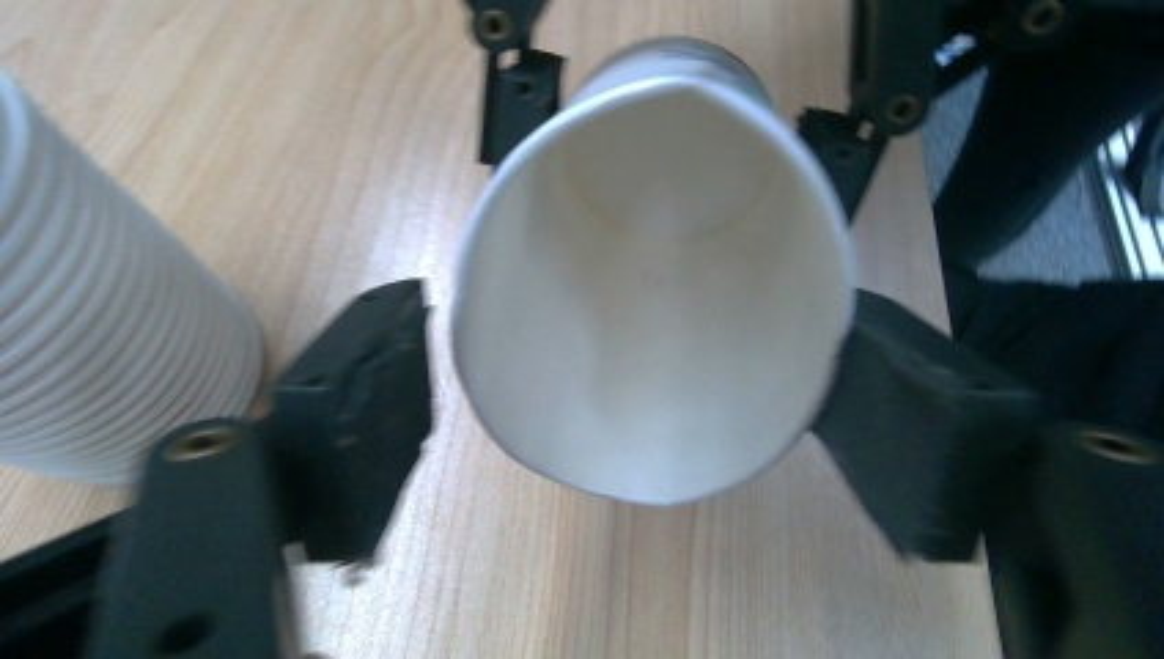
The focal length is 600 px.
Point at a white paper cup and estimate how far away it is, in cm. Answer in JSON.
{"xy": [652, 308], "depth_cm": 11.8}
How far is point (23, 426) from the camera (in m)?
0.131
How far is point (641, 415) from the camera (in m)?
0.102
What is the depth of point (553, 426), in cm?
10.9
